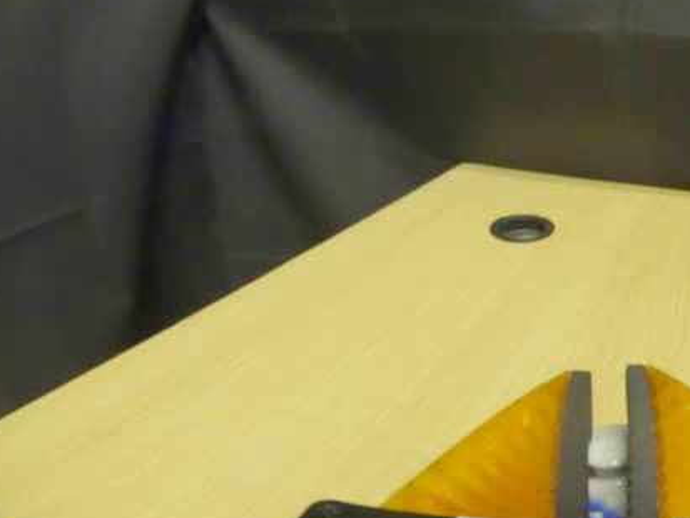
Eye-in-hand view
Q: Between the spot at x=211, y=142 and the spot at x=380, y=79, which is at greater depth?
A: spot at x=211, y=142
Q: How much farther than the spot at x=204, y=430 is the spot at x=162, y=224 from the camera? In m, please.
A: 0.509
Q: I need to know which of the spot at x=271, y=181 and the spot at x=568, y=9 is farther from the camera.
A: spot at x=271, y=181
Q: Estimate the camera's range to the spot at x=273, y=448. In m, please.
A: 0.276
